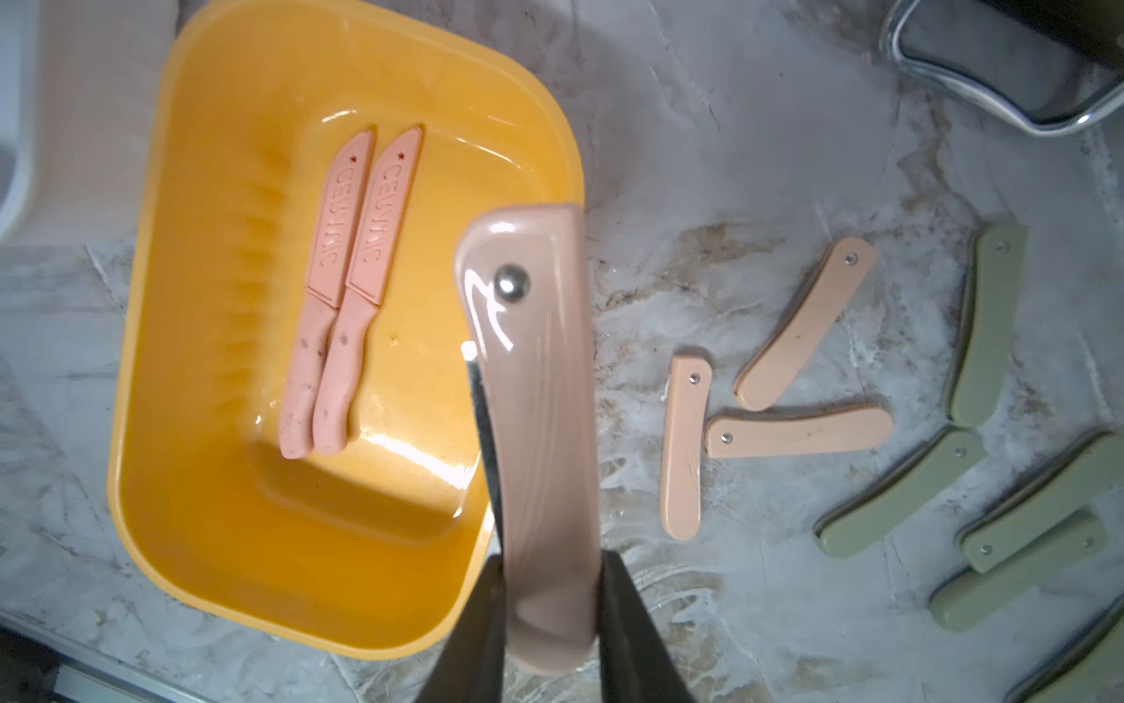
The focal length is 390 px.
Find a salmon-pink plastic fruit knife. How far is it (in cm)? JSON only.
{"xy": [337, 221], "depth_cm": 20.4}
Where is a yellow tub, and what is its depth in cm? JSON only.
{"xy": [329, 550], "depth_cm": 20.6}
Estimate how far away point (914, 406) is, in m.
0.22
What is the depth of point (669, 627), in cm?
24.6
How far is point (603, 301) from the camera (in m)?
0.22
